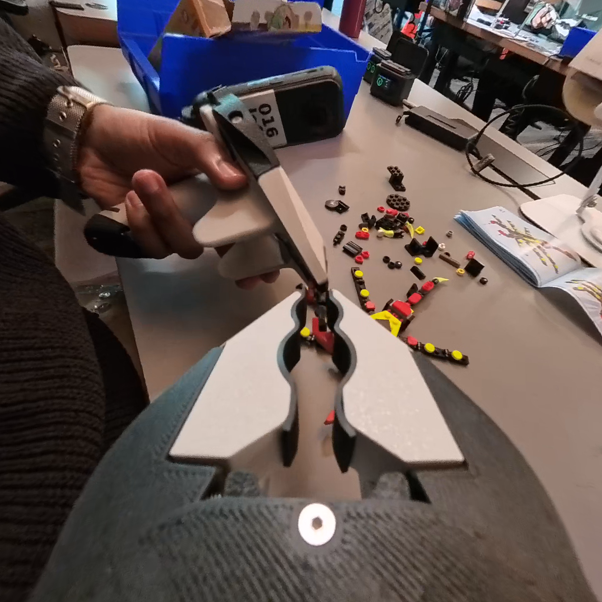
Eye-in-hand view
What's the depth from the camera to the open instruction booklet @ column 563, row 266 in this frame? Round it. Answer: 34 cm
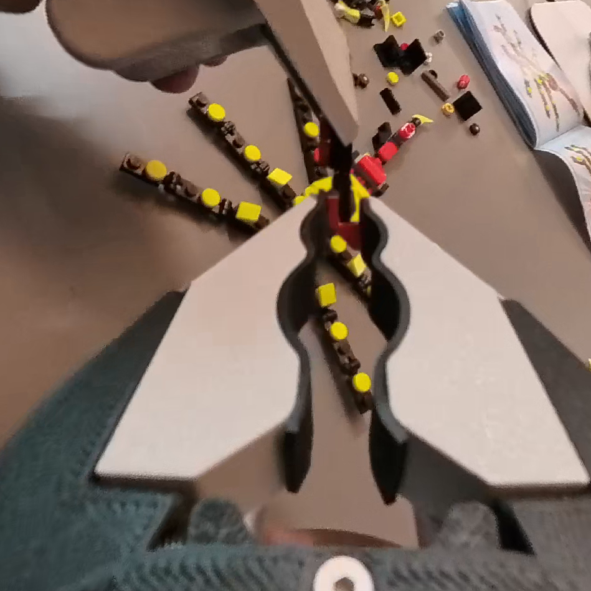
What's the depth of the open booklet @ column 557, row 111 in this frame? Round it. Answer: 39 cm
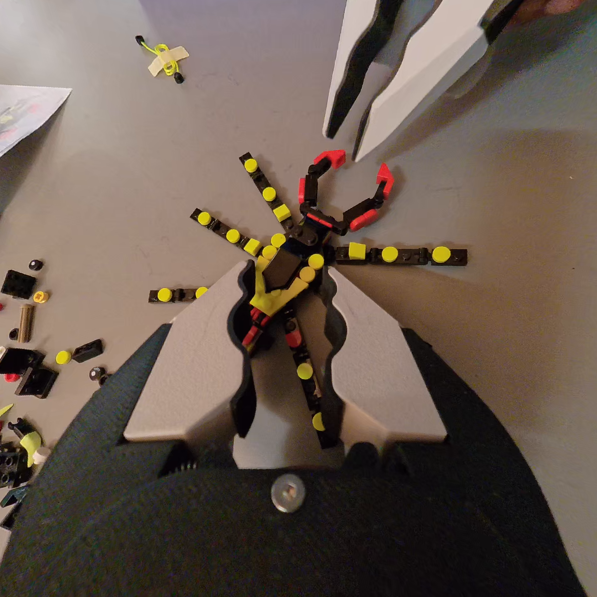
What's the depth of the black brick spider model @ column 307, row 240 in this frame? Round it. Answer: 15 cm
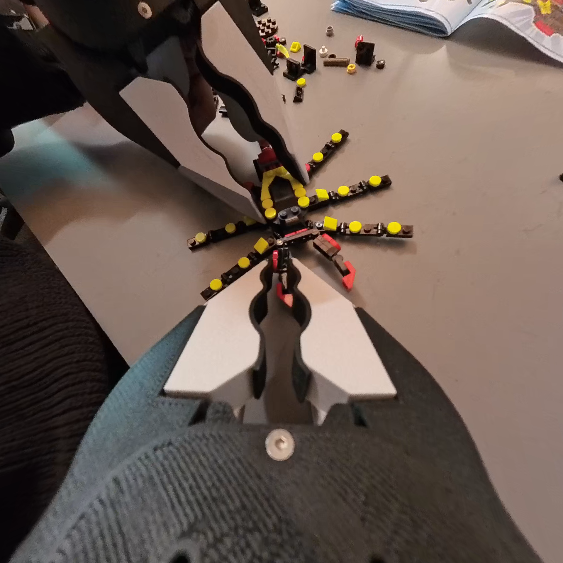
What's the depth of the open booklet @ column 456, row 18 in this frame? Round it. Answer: 22 cm
